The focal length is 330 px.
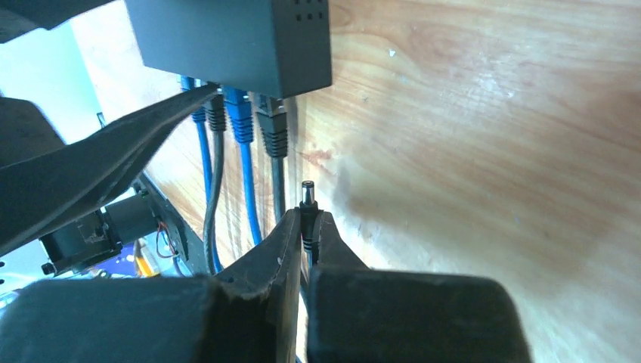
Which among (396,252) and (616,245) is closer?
(616,245)

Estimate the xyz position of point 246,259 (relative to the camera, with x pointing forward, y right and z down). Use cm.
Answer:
(8.8, -1.9, 2.2)

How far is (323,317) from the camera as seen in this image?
0.101 ft

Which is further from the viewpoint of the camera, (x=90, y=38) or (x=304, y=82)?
(x=90, y=38)

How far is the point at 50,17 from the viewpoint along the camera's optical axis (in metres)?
0.144

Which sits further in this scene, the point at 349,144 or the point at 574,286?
the point at 349,144

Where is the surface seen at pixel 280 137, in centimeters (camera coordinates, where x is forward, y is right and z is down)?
(14.8, -1.7, -1.9)

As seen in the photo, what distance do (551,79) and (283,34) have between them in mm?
76

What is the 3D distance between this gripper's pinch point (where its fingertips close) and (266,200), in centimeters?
6.7

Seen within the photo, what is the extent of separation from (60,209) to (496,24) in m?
0.139

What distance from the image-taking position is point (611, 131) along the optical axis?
6.9 centimetres

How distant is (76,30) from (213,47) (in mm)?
532

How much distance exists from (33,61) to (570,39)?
2.417 feet

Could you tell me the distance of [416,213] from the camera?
11.9 centimetres

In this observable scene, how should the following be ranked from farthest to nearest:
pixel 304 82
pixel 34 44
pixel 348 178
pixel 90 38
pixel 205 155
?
pixel 34 44
pixel 90 38
pixel 205 155
pixel 348 178
pixel 304 82

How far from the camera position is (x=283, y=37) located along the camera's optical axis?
0.105 metres

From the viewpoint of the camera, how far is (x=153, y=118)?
0.137m

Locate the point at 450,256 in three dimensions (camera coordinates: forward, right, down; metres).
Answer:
(0.114, 0.047, 0.027)

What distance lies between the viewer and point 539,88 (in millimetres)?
76

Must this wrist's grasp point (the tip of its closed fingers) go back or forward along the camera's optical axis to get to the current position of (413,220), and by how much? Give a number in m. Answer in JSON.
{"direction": "back", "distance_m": 0.028}

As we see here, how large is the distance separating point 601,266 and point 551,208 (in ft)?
0.058

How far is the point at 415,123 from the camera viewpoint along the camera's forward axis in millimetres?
106

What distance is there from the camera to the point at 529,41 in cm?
7.4

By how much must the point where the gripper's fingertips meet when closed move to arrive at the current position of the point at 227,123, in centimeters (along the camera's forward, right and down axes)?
(6.2, -5.2, -5.4)

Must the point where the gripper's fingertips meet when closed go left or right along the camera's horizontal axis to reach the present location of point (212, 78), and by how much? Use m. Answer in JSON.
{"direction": "left", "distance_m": 0.041}

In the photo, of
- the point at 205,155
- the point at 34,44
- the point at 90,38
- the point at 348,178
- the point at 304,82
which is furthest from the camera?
the point at 34,44

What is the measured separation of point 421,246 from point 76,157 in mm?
130
